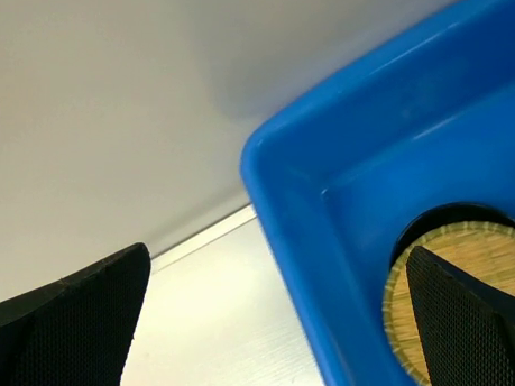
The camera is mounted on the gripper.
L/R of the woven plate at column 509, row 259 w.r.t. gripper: Right
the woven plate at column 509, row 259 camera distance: 43.7 cm
